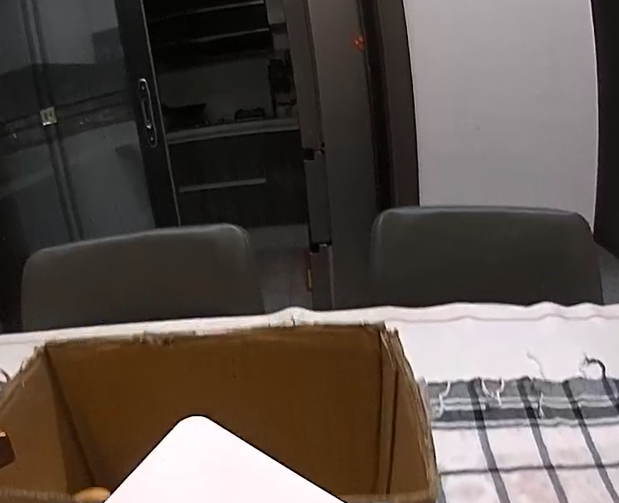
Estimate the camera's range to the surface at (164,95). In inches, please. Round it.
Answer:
138 inches
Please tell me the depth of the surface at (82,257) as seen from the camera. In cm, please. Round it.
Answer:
71 centimetres
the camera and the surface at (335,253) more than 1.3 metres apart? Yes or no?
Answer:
Yes
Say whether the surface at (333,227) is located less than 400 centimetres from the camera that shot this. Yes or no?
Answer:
Yes
